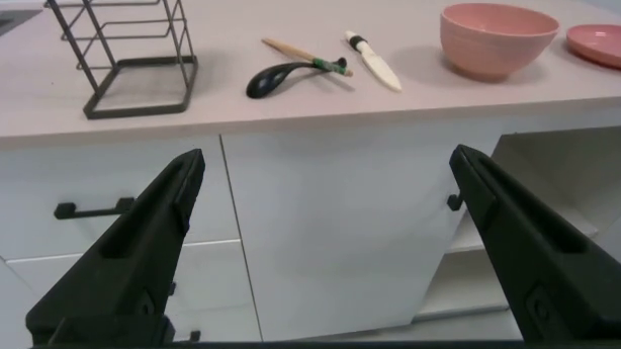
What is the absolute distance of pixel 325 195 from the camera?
0.50 metres

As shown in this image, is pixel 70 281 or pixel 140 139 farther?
pixel 140 139

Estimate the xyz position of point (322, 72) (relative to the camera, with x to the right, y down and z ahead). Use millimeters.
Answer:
(16, -148, 484)

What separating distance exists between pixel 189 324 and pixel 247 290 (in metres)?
0.18

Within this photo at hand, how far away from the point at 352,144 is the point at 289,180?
102 mm

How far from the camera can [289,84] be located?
45.4 centimetres

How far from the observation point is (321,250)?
1.950 ft

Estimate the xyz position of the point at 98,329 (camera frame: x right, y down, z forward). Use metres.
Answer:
(-0.040, 0.029, 0.061)

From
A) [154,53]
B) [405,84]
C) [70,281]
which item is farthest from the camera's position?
[154,53]

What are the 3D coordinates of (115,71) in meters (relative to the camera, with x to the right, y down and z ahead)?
(-0.282, -0.149, 0.473)

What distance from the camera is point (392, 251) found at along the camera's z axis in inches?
24.80

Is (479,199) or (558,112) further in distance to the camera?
(558,112)

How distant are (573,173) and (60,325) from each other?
38.28 inches

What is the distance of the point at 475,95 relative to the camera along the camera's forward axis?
437mm

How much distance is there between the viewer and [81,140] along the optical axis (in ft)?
1.24

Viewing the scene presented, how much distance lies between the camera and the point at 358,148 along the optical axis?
450mm

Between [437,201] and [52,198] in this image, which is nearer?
[52,198]

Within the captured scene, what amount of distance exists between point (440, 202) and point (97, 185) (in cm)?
51.5

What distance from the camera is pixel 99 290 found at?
68mm

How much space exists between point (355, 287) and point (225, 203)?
14.44 inches

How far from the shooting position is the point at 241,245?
0.55 m

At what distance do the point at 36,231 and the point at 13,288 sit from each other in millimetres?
180

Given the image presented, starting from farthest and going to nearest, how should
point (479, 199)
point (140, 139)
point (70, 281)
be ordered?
point (140, 139) > point (479, 199) > point (70, 281)
